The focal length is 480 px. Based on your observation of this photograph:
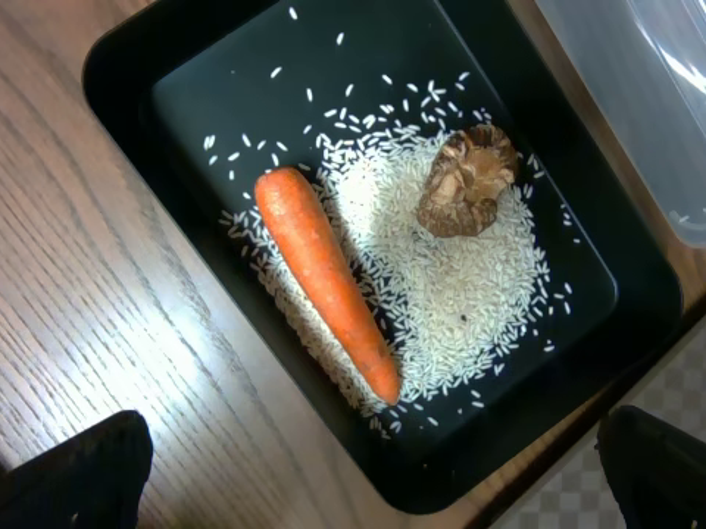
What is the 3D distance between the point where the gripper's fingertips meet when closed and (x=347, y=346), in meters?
0.152

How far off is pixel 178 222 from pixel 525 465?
0.774 ft

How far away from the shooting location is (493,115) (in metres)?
0.262

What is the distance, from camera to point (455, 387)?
0.887ft

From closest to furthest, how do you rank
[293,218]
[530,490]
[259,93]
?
[293,218] < [259,93] < [530,490]

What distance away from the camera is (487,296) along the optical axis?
26.6cm

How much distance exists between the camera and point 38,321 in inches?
10.08

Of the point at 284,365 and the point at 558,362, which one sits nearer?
the point at 284,365

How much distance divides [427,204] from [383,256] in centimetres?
3.8

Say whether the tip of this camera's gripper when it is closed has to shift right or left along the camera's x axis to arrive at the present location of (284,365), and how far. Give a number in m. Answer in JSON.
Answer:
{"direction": "left", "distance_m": 0.038}

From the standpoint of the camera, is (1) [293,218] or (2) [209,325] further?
(2) [209,325]

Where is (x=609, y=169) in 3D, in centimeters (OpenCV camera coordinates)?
(13.0, -4.8, 23.4)

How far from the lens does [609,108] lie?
25.9 cm

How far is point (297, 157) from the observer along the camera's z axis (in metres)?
0.256

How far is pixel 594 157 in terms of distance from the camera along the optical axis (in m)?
0.237

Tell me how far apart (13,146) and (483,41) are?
249 mm

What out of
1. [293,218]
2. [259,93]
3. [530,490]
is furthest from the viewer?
[530,490]

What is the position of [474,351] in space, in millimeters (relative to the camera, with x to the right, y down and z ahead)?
(69, 50, 268)

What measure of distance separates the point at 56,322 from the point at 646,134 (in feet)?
1.072

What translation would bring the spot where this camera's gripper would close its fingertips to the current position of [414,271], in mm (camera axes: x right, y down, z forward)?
(30, -30, 167)

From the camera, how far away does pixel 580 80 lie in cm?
26.4

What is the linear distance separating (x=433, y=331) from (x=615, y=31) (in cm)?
17.5

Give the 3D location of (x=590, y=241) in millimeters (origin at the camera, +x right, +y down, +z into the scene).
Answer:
(139, -13, 270)

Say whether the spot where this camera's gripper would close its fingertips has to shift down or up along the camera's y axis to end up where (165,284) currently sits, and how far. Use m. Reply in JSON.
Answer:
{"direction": "up", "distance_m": 0.023}

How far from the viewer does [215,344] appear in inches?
10.32

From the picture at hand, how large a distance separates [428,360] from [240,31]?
204 mm
